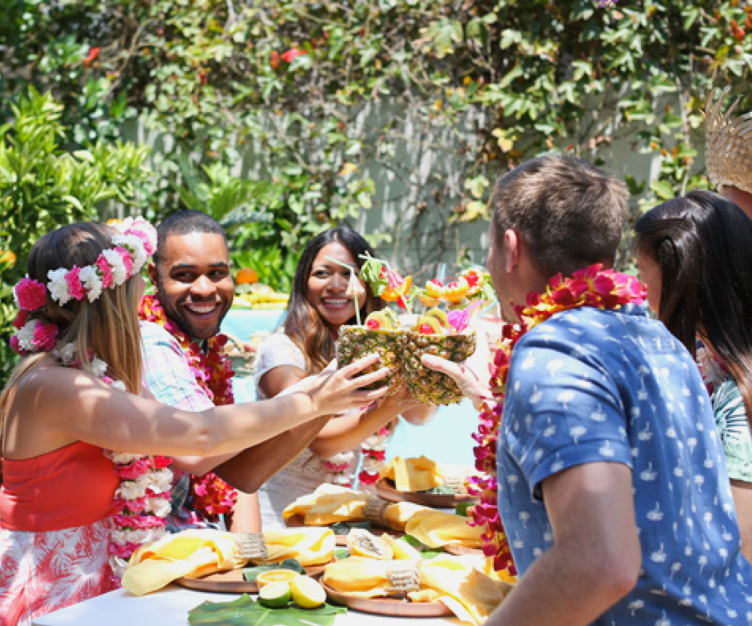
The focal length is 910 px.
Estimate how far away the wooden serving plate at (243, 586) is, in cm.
205.1
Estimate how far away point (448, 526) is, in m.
2.414
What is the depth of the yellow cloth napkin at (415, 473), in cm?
295.9
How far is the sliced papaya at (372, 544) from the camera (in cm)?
224.0
